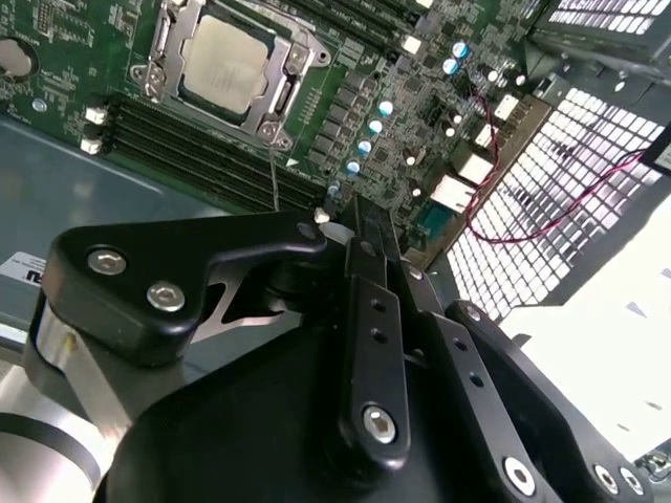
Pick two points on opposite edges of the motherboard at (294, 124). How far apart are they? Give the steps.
True size ≈ 28.3 cm
Edges: (27, 124), (482, 124)
Apparent size = 482 − 27 = 455 px
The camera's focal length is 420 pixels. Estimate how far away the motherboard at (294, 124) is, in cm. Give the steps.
Distance from the camera = focal length × true size / apparent size = 420 × 28.3 / 455 = 26.1 cm
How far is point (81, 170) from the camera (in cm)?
25.6
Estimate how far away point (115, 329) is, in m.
0.068
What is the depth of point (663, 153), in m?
0.123
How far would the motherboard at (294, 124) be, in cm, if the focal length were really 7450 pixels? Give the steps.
Distance from the camera = focal length × true size / apparent size = 7450 × 28.3 / 455 = 463.4 cm
